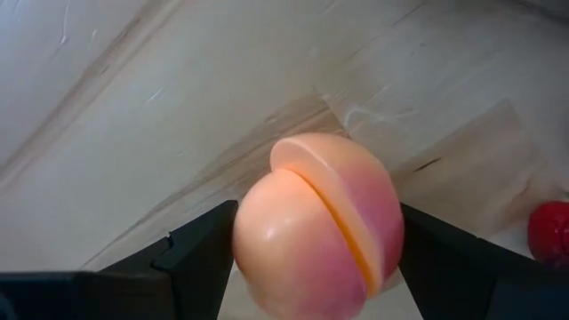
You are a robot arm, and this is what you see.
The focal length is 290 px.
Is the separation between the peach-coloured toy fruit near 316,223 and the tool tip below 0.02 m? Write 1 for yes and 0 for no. 0
